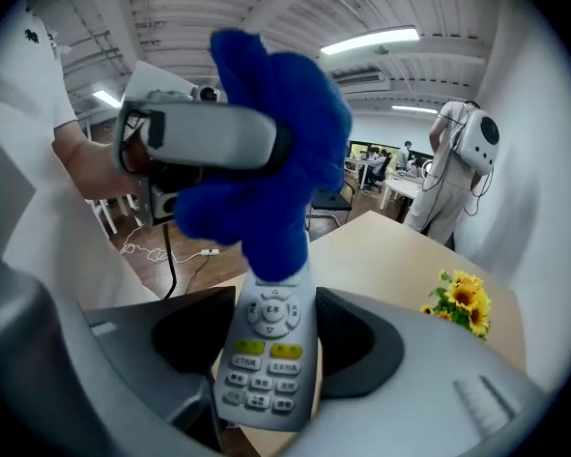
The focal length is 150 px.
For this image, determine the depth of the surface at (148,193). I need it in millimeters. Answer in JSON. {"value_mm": 101}
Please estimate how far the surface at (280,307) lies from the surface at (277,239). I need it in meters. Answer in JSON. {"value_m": 0.042}
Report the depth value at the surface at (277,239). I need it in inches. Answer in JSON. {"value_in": 3.7}
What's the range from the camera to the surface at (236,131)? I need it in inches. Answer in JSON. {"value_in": 2.3}
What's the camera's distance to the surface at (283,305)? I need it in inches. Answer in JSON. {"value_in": 2.6}
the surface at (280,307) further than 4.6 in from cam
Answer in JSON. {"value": false}
